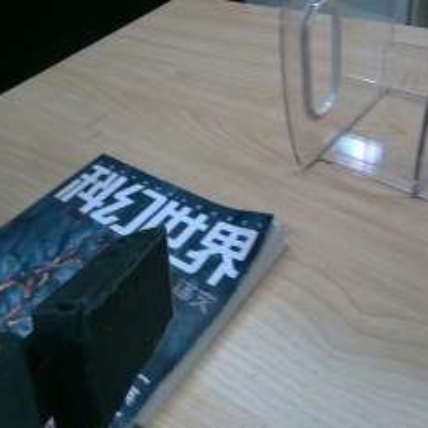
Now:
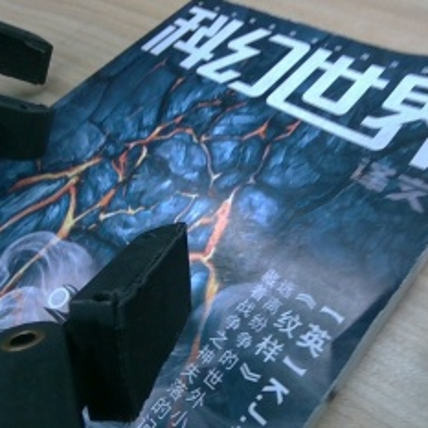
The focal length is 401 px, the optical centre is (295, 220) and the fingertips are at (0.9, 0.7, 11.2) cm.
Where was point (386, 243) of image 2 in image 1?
[181, 333]
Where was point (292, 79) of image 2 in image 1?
[151, 223]
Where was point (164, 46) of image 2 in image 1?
[70, 195]
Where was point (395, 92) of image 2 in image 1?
[210, 234]
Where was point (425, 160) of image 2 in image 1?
[215, 280]
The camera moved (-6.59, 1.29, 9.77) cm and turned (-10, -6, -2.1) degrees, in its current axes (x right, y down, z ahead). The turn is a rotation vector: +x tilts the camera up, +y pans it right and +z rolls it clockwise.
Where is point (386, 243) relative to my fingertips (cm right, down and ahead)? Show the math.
Match in image 1: (181, 333)
Lens distortion: small
With the camera's turn undone = (181, 333) rotated by (10, 6, 2.1) degrees = (226, 255)
Parallax in x = 226 - 386 = -160 px
Pixels from centre = 226 - 295 = -69 px
Depth = (focal length * move right - pixels from centre * move ahead) / parallax = (401 * (-6.59) - (-69) * 9.77) / (-160) = (-2642.59 - (-674.13)) / (-160) = -1968.46 / (-160) = 12.3 cm
Right of the camera = (x - centre x) * depth / focal length = (386 - 295) * 12.3 / 401 = 2.8 cm
Down from the camera = (y - centre y) * depth / focal length = (243 - 220) * 12.3 / 401 = 0.7 cm
Offset = (right, down, depth) - fingertips = (2.8, 0.7, 12.3) - (0.9, 0.7, 11.2) = (1.9, 0.0, 1.1) cm
If I closed now, would that point be between the fingertips? maybe
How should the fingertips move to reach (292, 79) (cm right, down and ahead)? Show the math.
Match in image 1: (151, 223)
Lens distortion: small
With the camera's turn undone = (151, 223) rotated by (10, 6, 2.1) degrees = (196, 149)
Parallax in x = 196 - 292 = -96 px
Pixels from centre = 196 - 295 = -99 px
Depth = (focal length * move right - pixels from centre * move ahead) / parallax = (401 * (-6.59) - (-99) * 9.77) / (-96) = (-2642.59 - (-967.23)) / (-96) = -1675.36 / (-96) = 17.5 cm
Right of the camera = (x - centre x) * depth / focal length = (292 - 295) * 17.5 / 401 = -0.1 cm
Down from the camera = (y - centre y) * depth / focal length = (79 - 220) * 17.5 / 401 = -6.2 cm
Offset = (right, down, depth) - fingertips = (-0.1, -6.2, 17.5) - (0.9, 0.7, 11.2) = (-1.0, -6.9, 6.3) cm
If I closed now, would that point be between the fingertips? no
